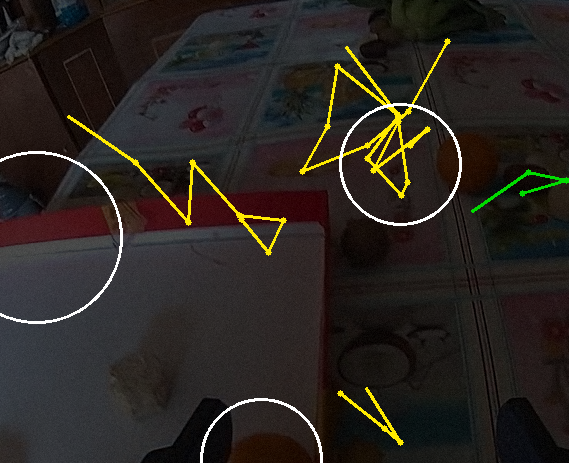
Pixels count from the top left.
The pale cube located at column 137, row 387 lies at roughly 16.6 centimetres from the camera.
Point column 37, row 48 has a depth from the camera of 112.9 centimetres.
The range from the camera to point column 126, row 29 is 123.2 centimetres.
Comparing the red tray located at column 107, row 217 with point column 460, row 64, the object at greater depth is point column 460, row 64.
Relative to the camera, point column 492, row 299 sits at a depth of 18.4 centimetres.
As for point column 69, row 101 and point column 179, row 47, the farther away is point column 69, row 101.
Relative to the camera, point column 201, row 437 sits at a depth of 9.4 centimetres.
